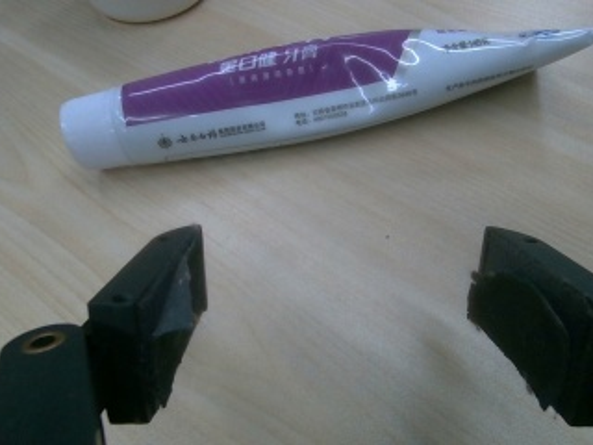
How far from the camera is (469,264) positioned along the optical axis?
0.132 metres

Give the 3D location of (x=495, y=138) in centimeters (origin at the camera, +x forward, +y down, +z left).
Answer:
(15.7, -3.3, -7.9)

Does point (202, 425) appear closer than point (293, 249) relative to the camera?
Yes

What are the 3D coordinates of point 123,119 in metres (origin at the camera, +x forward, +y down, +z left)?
(0.142, -0.036, 0.061)

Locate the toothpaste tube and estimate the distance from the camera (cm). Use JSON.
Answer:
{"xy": [310, 84], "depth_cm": 14.7}

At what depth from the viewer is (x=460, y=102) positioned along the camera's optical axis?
0.550 feet

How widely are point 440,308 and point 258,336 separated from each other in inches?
2.25

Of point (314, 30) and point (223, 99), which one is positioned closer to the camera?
point (223, 99)

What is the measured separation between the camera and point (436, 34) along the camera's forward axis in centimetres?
14.7

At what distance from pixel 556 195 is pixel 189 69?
140mm

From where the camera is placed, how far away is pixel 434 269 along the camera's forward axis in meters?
0.132

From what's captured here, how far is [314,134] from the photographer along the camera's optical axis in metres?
0.152

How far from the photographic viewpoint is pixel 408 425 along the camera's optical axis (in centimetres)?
10.9

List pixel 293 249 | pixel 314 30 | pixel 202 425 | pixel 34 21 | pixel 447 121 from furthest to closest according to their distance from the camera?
pixel 34 21, pixel 314 30, pixel 447 121, pixel 293 249, pixel 202 425

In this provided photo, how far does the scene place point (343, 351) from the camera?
121 mm

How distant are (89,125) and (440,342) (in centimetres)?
13.7

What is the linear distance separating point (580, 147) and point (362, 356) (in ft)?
0.386

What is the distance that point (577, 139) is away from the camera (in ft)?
0.504
